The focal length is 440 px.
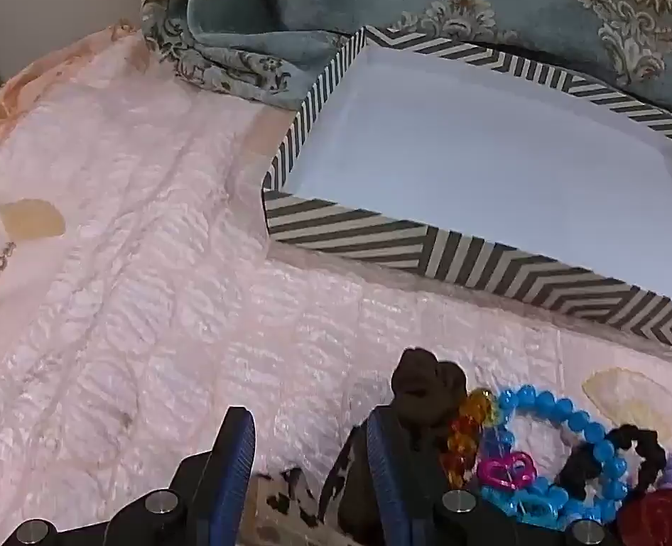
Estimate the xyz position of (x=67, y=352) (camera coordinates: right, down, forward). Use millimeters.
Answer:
(-126, 35, 174)

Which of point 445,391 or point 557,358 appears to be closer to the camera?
point 445,391

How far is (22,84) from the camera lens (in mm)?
366

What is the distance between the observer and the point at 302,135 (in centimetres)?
24.6

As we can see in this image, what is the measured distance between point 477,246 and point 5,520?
228mm

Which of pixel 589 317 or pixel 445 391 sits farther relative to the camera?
pixel 589 317

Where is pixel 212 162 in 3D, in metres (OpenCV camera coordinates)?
(-0.073, -0.068, 0.251)

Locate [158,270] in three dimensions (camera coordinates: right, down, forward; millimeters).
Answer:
(-82, -2, 190)

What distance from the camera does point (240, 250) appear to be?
8.56 inches

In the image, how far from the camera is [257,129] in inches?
11.61

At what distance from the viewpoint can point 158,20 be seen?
337mm

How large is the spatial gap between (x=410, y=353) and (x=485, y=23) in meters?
0.315

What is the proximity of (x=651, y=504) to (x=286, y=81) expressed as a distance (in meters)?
0.353

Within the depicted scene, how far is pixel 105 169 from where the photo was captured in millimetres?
266

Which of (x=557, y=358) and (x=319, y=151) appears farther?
(x=319, y=151)

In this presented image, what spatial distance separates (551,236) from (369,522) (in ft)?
0.628

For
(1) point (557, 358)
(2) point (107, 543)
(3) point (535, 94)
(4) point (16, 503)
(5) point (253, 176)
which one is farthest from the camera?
(3) point (535, 94)

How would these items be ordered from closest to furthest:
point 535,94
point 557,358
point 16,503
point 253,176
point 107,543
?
point 107,543
point 16,503
point 557,358
point 253,176
point 535,94

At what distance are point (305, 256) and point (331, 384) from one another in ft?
0.235

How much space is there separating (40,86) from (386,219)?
15.91 inches

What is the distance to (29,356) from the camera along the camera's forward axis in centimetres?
17.2

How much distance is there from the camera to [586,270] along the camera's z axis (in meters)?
0.173

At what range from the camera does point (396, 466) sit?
0.288 feet
